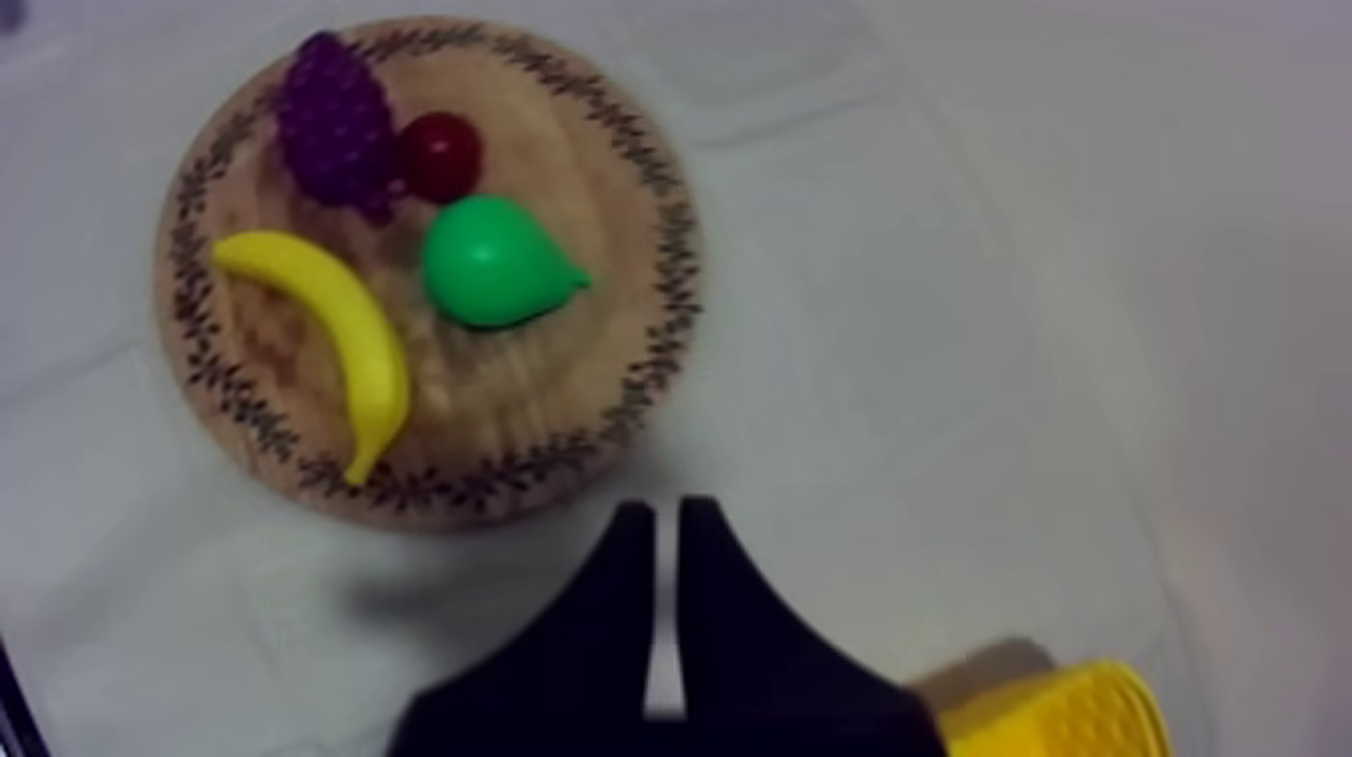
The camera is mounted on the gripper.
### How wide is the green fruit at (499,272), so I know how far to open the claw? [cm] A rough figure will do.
6 centimeters

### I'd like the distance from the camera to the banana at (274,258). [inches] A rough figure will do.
13 inches

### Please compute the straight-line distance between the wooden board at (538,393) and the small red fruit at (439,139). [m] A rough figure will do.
0.14 meters

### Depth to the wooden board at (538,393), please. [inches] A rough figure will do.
15 inches

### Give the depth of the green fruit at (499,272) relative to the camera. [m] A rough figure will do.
0.35 meters

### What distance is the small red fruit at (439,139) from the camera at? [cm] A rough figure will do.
37 centimeters

